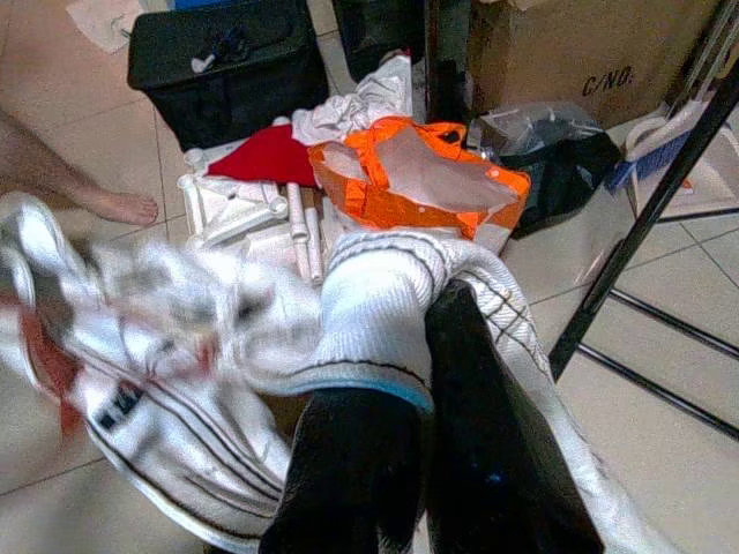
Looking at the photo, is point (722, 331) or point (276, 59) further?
point (276, 59)

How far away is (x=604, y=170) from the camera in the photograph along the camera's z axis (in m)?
0.95

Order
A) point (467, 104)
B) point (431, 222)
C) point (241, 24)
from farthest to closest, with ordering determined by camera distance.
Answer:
point (241, 24)
point (467, 104)
point (431, 222)

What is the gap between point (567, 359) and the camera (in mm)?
846

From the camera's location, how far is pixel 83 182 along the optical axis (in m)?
1.18

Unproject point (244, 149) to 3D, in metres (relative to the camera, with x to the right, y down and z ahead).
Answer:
(-0.307, -0.301, 1.144)

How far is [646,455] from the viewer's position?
0.77m

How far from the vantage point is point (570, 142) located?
3.179 feet

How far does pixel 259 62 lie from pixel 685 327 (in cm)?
107.1

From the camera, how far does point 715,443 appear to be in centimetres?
76.2

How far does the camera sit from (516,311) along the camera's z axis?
116 millimetres

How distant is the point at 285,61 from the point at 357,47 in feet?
1.06

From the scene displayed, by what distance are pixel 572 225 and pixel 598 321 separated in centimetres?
23.1

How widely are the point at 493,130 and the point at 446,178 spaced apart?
273mm

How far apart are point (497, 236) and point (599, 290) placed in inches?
8.50

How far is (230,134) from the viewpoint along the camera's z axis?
4.021 ft

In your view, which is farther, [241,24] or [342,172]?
[241,24]

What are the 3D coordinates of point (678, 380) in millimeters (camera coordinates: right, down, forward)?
(545, 190, 822)

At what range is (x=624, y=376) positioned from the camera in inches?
33.00

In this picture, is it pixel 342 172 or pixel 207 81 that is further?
pixel 207 81

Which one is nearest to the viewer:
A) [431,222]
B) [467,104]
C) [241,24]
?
[431,222]

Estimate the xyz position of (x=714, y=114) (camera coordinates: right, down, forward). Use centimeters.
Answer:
(36.5, -16.7, 49.3)

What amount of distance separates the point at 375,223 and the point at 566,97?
517 millimetres
